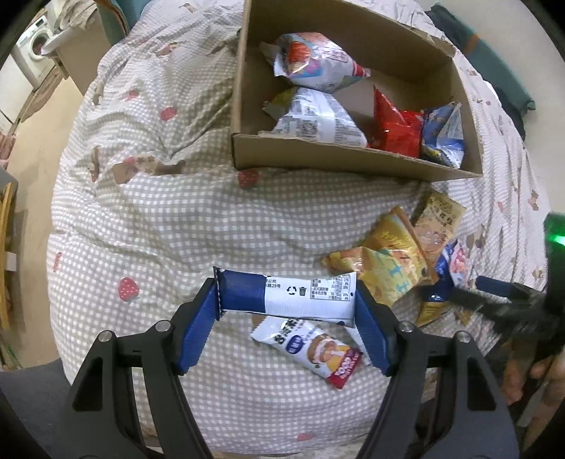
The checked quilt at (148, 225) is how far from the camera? 17 centimeters
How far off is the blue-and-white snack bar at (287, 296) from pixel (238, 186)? 12 centimeters
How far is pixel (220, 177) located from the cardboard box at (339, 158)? 10 centimeters
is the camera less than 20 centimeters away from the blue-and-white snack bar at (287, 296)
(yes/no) yes
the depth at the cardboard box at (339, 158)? 16 centimeters
